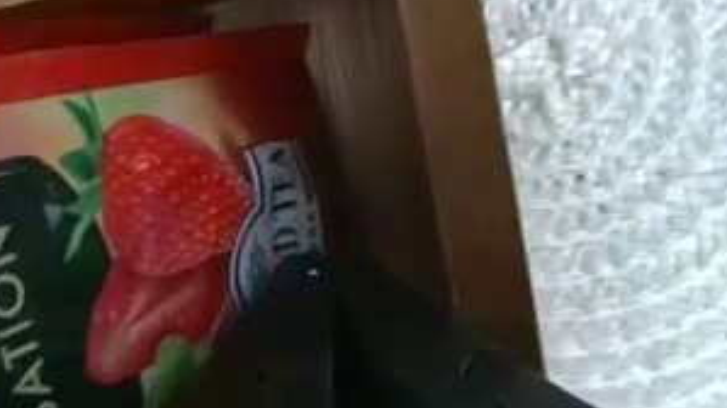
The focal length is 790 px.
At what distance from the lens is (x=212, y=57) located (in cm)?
10.8

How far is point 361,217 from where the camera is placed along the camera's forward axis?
0.439 ft

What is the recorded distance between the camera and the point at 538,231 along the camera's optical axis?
153mm

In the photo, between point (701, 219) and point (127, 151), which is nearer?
point (127, 151)

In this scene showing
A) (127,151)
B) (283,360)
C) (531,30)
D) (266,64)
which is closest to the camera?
(283,360)

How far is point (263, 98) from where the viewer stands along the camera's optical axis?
11.5cm

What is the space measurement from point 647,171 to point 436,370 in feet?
0.30

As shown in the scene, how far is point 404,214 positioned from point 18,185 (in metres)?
0.07

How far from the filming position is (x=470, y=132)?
0.10 m

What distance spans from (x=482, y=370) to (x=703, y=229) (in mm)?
93

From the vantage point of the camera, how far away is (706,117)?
0.15 metres

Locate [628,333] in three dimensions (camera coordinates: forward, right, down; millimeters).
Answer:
(156, 48, 23)

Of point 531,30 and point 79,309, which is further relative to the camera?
point 531,30

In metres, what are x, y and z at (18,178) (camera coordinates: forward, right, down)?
(0.085, -0.039, -0.003)

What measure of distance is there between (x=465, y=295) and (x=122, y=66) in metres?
0.05

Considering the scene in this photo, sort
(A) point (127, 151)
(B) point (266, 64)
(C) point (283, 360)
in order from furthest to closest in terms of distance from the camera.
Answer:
(B) point (266, 64) → (A) point (127, 151) → (C) point (283, 360)

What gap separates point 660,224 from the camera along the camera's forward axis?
0.15 metres

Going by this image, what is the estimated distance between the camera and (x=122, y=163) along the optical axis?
0.310 feet

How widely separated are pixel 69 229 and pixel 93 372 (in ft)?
0.06

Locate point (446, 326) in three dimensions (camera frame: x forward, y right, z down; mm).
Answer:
(83, 8, 12)

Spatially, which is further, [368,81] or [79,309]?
[368,81]

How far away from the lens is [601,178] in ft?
0.49

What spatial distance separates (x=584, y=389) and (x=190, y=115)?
96 mm
